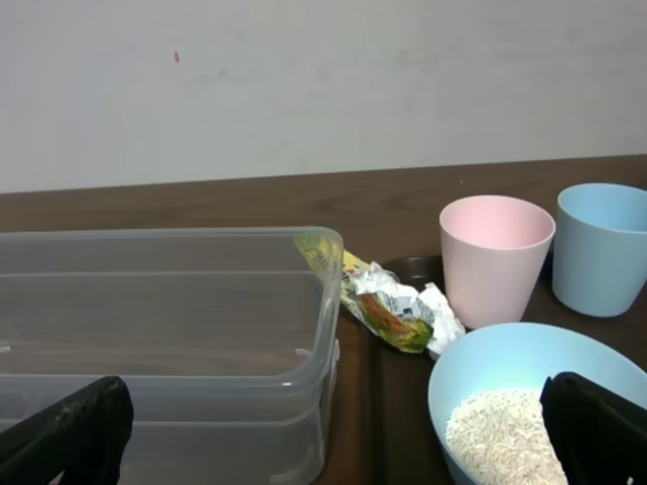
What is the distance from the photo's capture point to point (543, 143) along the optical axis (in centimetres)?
57.9

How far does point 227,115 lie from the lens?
1.902 feet

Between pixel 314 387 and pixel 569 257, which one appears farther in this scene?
pixel 569 257

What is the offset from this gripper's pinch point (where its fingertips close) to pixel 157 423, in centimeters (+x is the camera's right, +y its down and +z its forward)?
(-8.2, 5.2, 11.5)

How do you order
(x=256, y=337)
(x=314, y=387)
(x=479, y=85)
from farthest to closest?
(x=479, y=85) → (x=256, y=337) → (x=314, y=387)

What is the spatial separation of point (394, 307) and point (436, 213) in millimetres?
234

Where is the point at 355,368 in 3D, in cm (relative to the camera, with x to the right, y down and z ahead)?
(2.2, 8.7, 30.2)

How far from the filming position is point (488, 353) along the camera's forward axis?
0.854ft

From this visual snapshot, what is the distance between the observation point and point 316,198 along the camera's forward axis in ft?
1.782

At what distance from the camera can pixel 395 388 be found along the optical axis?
28.4 centimetres

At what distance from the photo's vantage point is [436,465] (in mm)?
238

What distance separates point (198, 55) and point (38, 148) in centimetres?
27.2

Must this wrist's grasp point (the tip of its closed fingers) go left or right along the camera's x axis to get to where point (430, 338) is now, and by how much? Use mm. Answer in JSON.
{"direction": "right", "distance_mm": 66}

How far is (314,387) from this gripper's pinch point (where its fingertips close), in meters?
0.101

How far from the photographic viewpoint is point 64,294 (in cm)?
34.0

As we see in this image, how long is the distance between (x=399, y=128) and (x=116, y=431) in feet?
1.781

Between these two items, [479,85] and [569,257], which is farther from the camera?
[479,85]

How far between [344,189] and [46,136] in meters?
0.415

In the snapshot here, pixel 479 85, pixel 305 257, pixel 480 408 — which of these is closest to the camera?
pixel 480 408

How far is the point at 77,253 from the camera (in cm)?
32.0

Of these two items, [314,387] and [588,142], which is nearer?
[314,387]

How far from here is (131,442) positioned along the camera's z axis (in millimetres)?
223

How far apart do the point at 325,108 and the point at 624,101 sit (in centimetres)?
38.6

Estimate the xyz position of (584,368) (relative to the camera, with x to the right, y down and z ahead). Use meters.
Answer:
(0.148, 0.072, 0.242)

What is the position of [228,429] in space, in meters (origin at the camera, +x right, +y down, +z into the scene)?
(-0.045, 0.089, 0.209)

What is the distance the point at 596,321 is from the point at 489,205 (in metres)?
0.118

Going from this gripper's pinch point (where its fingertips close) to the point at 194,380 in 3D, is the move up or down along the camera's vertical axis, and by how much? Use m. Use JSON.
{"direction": "down", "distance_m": 0.027}
